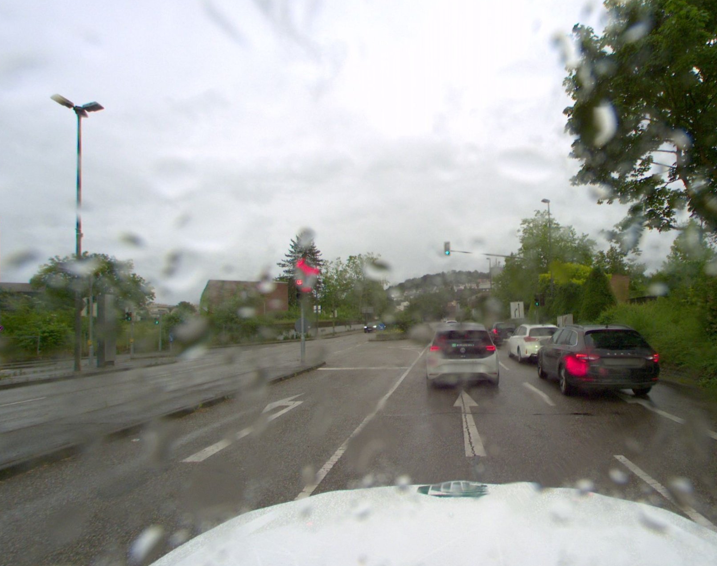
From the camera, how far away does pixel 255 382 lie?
1123cm

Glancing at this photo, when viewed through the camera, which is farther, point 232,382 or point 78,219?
point 78,219

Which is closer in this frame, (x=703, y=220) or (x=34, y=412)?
(x=34, y=412)

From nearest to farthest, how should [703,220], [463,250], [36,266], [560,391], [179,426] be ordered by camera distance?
[179,426] → [560,391] → [703,220] → [463,250] → [36,266]

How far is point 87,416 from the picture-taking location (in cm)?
772

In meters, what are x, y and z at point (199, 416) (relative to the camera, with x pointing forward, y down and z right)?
(7.96, 2.29, -2.63)

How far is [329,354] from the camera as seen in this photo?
22183mm

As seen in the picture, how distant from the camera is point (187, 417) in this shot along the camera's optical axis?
7.90 m

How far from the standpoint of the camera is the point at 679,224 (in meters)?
13.4

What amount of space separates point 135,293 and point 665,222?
77769 millimetres

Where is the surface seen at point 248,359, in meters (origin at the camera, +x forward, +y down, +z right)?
(22.16, 3.71, -5.07)

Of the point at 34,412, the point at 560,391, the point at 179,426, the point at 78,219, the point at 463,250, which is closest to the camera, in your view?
the point at 179,426

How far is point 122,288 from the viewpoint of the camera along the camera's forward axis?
77.3 m

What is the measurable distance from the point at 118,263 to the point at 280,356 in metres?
64.7

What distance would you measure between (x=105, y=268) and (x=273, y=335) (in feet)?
145

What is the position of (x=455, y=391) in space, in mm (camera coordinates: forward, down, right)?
(9336, 2392, 2206)

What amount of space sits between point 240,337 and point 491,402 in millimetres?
38519

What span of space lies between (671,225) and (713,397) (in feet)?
23.0

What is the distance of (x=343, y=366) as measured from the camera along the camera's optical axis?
1584 cm

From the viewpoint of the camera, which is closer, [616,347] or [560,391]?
[616,347]

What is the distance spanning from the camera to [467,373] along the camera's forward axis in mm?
9338

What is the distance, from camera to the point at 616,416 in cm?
695

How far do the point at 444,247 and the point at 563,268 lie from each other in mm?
25120
